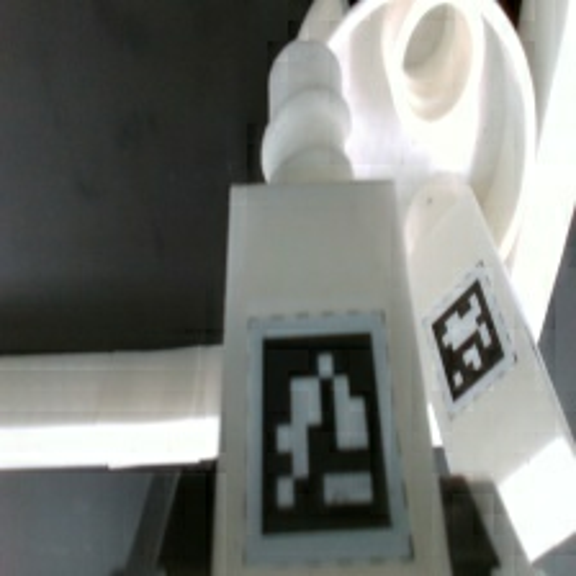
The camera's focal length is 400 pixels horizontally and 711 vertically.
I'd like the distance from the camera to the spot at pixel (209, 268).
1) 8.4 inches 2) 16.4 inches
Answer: 1) 8.4 inches
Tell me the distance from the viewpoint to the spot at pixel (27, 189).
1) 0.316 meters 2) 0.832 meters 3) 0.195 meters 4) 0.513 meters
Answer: 3) 0.195 meters
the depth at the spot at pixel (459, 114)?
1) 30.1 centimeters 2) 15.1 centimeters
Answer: 2) 15.1 centimeters
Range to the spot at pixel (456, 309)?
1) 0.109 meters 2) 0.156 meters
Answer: 2) 0.156 meters
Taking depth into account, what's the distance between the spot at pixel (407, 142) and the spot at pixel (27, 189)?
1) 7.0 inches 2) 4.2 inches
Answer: 1) 7.0 inches
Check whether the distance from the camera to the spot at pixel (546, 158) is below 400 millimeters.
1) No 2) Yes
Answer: 2) Yes
